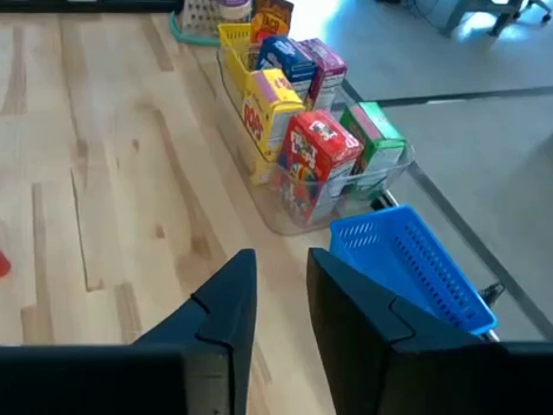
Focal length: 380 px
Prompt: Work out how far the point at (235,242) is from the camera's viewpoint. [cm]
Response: The camera is 43.9 cm from the point at (235,242).

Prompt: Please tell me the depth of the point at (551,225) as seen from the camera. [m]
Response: 1.956 m.

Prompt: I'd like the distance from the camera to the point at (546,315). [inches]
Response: 62.6 in from the camera.

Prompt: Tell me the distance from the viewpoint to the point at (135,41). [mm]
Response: It's about 658 mm away.

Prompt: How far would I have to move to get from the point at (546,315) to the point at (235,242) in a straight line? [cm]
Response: Straight line: 165.5 cm.

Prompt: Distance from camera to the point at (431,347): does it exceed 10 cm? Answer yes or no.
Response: No.

